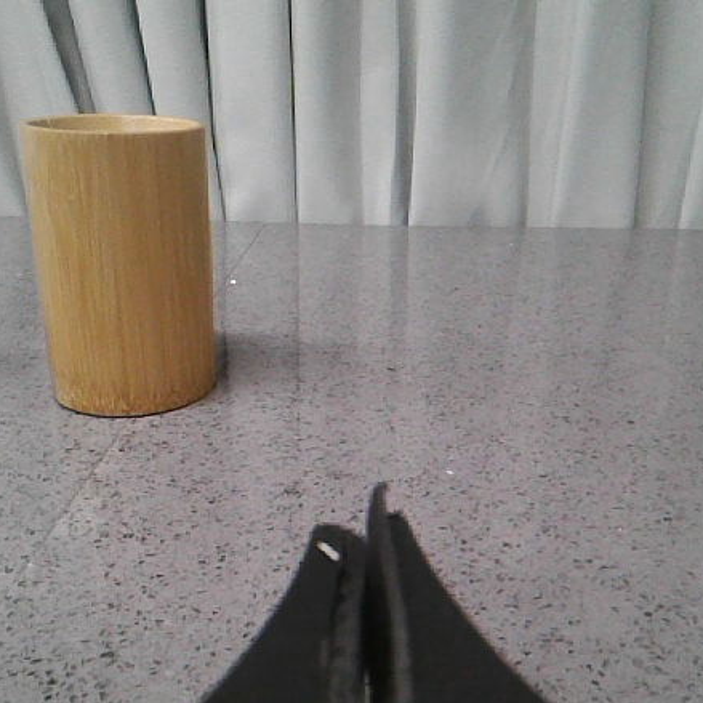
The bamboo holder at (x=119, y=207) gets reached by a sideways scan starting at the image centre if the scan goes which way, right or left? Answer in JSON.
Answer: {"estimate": "left"}
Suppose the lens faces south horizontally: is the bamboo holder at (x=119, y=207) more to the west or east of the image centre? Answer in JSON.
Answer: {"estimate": "east"}
